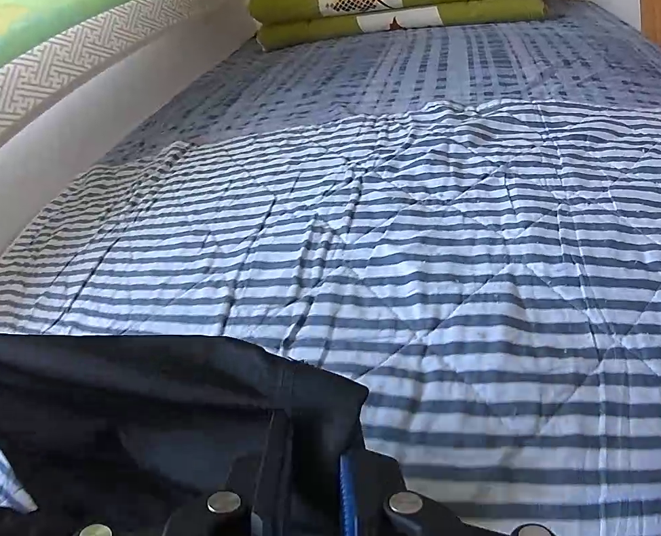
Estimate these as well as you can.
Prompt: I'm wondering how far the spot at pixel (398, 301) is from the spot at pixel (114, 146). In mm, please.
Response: around 1080 millimeters

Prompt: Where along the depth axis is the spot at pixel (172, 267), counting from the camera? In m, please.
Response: around 0.466 meters

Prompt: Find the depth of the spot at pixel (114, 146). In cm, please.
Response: around 107.4 centimeters

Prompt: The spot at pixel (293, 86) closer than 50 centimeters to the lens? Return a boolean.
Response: false

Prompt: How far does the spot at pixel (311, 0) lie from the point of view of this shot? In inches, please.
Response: around 45.4 inches

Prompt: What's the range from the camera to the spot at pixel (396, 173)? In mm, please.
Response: around 467 millimeters

